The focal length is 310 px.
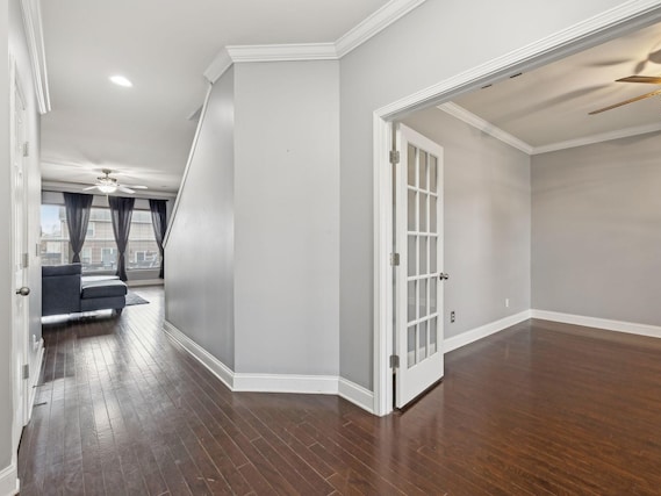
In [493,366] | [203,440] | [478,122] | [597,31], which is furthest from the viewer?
[478,122]

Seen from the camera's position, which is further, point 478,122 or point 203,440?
point 478,122

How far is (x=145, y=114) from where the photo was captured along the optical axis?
4123 mm

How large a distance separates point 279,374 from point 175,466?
38.9 inches

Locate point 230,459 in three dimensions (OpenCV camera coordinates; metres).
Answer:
(-0.57, 1.22, 1.83)

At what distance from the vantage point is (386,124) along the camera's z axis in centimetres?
224

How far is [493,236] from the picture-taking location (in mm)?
4283

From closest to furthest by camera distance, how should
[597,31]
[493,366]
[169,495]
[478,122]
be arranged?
[597,31] → [169,495] → [493,366] → [478,122]

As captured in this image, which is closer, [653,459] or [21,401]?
[653,459]

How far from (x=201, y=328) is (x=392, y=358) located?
2165 mm

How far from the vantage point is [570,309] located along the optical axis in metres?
4.65

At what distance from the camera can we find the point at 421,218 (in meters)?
2.65

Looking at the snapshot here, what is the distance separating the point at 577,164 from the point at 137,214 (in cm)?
1119

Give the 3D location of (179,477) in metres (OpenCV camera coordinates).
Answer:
(-0.80, 1.22, 1.69)

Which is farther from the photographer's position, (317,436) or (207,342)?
(207,342)

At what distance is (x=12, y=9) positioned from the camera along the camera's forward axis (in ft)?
5.77

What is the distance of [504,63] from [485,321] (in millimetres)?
3426

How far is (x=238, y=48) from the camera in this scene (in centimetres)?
263

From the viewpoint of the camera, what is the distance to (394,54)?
6.99 ft

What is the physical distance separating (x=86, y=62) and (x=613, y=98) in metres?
5.31

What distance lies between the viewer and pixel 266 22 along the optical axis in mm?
2311

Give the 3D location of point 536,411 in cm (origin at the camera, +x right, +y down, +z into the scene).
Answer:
(154, 122, 227)

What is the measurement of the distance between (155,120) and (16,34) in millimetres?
2524
